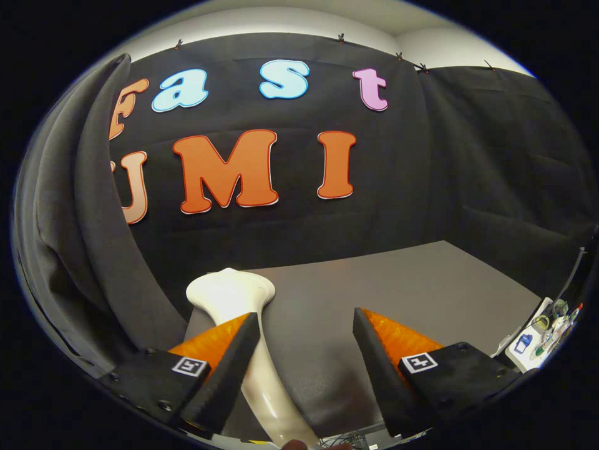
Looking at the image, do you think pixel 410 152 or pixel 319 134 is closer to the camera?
pixel 319 134

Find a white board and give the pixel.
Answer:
(535, 337)

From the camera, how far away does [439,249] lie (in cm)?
38.5

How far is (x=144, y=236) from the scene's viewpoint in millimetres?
645

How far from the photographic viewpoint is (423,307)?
8.88 inches

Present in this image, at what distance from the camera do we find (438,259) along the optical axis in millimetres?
347

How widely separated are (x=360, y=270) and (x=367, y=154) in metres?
0.63

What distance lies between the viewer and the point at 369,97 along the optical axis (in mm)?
688

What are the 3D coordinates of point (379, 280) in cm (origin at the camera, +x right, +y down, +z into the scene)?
(13.1, 10.3, 30.4)

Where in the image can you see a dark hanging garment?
(83, 237)

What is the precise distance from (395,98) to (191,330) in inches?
45.54

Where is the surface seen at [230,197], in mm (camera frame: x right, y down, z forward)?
(-247, -113, 699)

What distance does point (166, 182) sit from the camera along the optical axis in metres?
0.62

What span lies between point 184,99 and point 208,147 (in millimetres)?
274

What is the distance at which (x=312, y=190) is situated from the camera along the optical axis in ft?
2.51

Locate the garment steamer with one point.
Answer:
(236, 312)

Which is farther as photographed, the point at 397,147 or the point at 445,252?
the point at 397,147

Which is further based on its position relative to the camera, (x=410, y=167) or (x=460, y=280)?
(x=410, y=167)

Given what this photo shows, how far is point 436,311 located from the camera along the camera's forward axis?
0.692ft

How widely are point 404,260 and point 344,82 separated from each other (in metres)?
0.83
